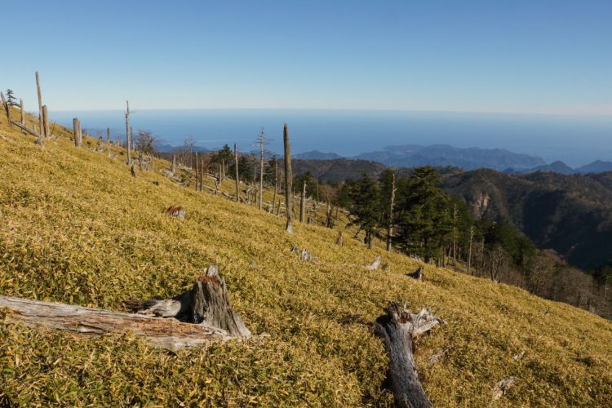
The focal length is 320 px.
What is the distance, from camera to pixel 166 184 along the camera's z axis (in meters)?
32.8

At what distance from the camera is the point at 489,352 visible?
1149cm

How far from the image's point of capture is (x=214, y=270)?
8.42m

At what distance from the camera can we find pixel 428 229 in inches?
1729

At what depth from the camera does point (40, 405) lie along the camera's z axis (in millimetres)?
4301

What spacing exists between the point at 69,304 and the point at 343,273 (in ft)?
39.1

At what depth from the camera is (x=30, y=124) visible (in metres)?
70.2

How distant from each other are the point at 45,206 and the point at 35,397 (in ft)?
35.0

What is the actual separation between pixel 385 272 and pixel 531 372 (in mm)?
9721

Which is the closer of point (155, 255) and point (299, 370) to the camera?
point (299, 370)

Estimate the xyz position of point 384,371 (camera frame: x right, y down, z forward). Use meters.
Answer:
(1.98, 4.21, 8.11)

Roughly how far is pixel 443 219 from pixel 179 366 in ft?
154

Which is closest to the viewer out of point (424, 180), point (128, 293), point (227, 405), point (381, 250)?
point (227, 405)

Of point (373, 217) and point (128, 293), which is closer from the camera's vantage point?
point (128, 293)

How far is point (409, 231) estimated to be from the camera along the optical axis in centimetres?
4550

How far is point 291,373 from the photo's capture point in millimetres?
6473

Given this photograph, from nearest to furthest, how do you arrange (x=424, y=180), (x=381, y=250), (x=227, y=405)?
(x=227, y=405), (x=381, y=250), (x=424, y=180)

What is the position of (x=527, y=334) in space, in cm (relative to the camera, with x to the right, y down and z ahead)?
(1054, 619, 1538)

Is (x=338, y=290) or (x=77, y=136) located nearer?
(x=338, y=290)

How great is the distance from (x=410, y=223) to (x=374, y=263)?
24.0 metres

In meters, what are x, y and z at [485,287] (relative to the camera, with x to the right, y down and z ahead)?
(14.42, 6.70, 25.91)

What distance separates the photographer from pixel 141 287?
8.77 m

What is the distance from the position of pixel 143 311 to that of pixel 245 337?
2310mm
